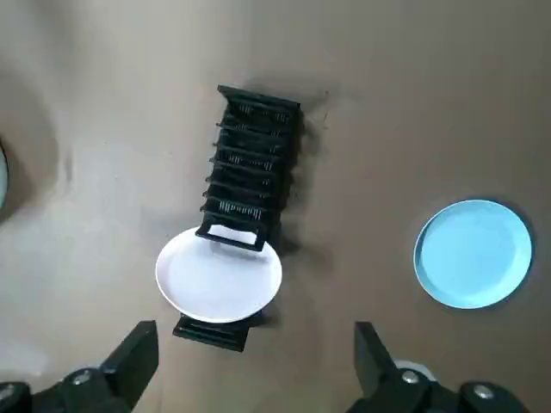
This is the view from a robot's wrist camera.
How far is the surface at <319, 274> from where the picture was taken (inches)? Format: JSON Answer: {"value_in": 23.0}
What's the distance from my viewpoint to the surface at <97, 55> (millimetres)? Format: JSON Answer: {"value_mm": 546}
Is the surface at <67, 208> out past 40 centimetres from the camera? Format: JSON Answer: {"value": true}
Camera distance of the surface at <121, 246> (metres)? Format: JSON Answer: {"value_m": 0.603}
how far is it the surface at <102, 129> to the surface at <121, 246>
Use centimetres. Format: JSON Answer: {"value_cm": 20.8}
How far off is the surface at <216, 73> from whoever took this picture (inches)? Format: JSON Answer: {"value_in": 21.1}
